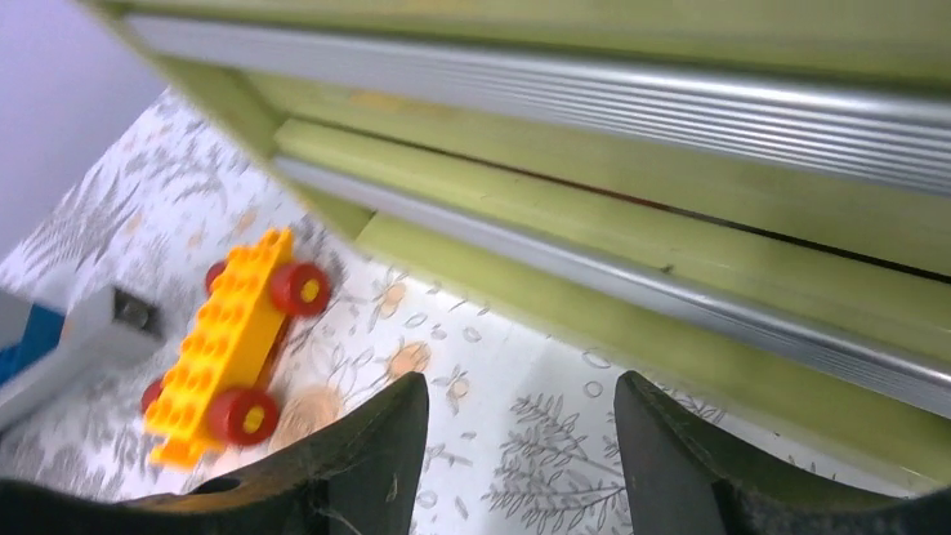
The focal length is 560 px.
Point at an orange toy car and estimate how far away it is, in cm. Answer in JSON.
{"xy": [209, 405], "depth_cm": 23.5}
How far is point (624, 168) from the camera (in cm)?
12.8
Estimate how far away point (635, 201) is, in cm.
13.8
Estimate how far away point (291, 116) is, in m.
0.216
